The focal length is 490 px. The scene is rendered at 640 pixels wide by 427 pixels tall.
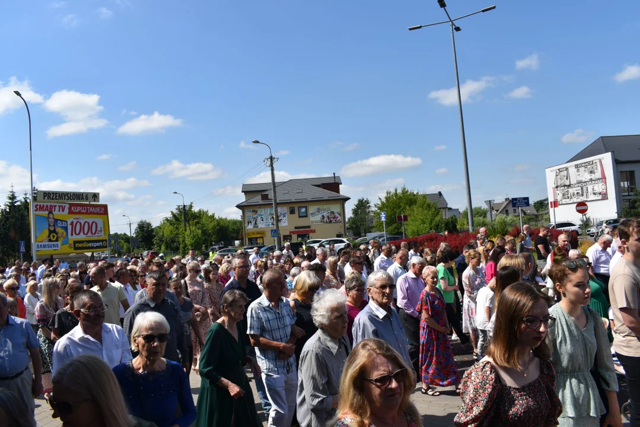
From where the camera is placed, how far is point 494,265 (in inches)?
317

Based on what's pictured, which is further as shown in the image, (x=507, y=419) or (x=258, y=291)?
(x=258, y=291)

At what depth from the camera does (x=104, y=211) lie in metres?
39.2

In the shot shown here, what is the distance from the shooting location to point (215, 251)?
5372 centimetres

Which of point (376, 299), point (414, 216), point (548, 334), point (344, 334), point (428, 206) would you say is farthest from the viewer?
point (428, 206)

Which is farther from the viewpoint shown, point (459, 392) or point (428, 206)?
point (428, 206)

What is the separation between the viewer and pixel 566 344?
3.30m

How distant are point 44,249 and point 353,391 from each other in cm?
3818

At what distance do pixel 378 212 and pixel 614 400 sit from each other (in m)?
58.0

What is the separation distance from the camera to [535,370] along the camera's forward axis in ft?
9.46

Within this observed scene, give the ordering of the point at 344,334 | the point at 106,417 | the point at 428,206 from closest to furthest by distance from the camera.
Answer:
the point at 106,417
the point at 344,334
the point at 428,206

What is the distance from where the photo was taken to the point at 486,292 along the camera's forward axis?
624 cm

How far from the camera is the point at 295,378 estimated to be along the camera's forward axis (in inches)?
202

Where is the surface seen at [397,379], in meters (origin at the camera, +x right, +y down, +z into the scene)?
(0.38, 0.80, 2.38)

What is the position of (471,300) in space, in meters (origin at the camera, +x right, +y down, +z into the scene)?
(2.46, 1.43, 8.00)

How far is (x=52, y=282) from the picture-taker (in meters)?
7.89

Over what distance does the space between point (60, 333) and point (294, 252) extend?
3509 centimetres

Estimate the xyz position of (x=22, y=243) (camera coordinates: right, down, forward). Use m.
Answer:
(-18.37, 1.85, 30.30)

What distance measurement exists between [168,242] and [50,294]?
67.2 m

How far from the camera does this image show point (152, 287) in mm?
5559

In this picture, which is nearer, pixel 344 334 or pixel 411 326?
pixel 344 334

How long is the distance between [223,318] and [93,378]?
2.22 meters

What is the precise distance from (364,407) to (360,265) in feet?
19.4
